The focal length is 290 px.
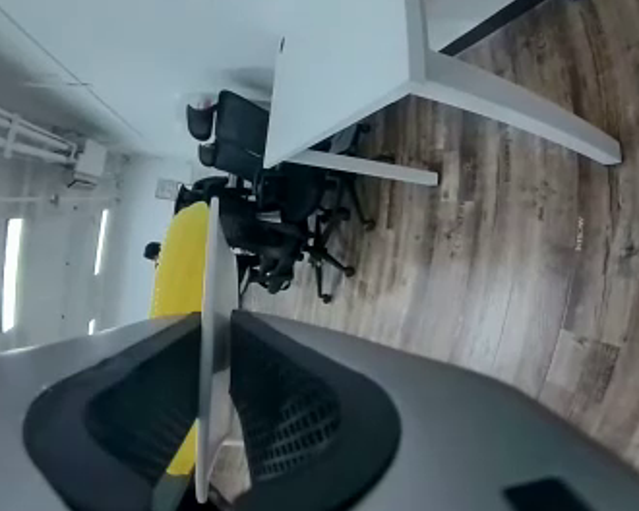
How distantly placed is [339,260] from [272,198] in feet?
2.230

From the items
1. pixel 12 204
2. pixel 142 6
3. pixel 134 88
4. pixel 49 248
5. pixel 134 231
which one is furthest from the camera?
pixel 134 231

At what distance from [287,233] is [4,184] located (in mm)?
3435

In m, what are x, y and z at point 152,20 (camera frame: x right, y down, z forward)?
(-0.711, -1.058, 0.893)

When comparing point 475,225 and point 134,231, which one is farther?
point 134,231

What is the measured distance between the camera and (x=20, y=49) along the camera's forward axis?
913 millimetres

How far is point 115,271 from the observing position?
4.855 m

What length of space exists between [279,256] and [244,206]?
41.9 cm

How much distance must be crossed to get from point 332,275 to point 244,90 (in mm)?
1542

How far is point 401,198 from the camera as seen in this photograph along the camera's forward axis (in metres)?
1.630

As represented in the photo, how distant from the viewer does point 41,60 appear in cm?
110.1

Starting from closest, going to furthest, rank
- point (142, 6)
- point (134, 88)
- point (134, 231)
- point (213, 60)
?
point (142, 6) → point (213, 60) → point (134, 88) → point (134, 231)

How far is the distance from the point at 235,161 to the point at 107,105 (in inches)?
59.38

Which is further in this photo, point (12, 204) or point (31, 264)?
point (31, 264)

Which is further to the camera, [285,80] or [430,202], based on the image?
[430,202]

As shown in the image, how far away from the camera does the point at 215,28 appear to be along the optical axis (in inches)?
39.67

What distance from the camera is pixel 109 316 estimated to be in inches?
191.34

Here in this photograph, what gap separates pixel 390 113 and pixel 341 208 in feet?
2.475

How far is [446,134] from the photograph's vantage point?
4.292ft

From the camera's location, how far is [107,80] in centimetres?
153.5

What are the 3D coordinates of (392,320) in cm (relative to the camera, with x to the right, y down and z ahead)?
(38.4, 34.4, 165.8)

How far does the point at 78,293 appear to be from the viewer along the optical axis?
169.49 inches

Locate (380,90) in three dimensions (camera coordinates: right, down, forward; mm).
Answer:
(90, -205, 350)
